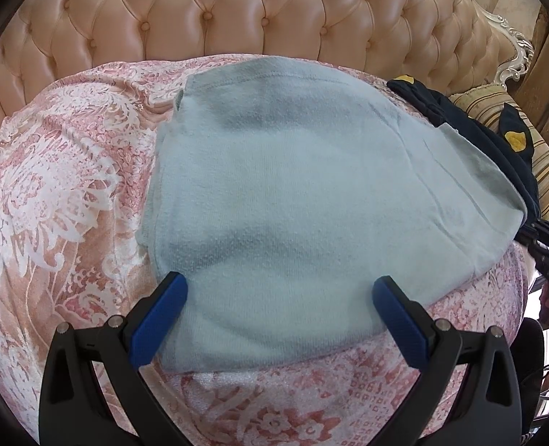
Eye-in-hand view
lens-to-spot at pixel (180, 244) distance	11.4 cm
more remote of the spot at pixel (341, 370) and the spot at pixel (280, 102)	The spot at pixel (280, 102)
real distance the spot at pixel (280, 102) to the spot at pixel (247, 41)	39.0 cm
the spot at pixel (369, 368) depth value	11.3 cm
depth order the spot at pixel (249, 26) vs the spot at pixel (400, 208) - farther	The spot at pixel (249, 26)
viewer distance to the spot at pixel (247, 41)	37.8 cm
